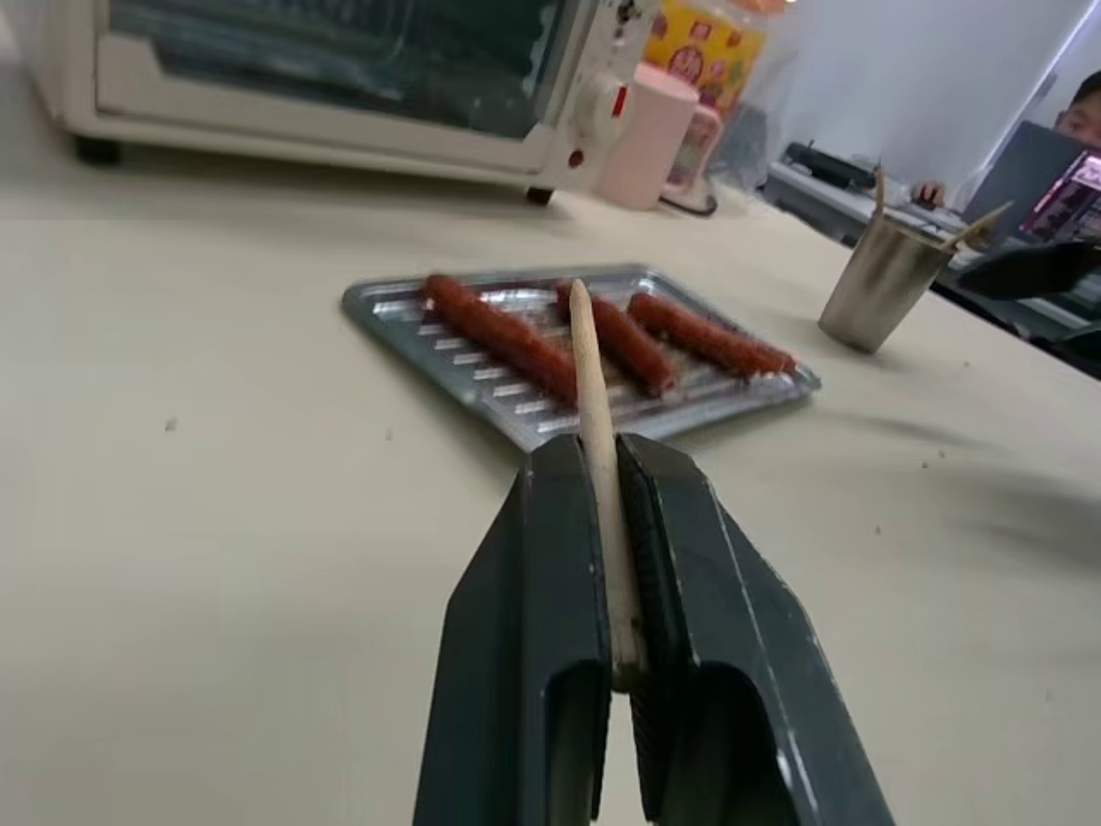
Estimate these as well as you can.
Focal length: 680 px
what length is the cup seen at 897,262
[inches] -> 3.5 inches
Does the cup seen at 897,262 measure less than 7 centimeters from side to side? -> yep
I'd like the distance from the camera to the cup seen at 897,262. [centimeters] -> 46.4 centimeters
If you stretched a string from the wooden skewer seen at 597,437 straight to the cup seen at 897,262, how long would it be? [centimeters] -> 44.9 centimeters
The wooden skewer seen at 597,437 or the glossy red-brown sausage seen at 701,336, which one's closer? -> the wooden skewer
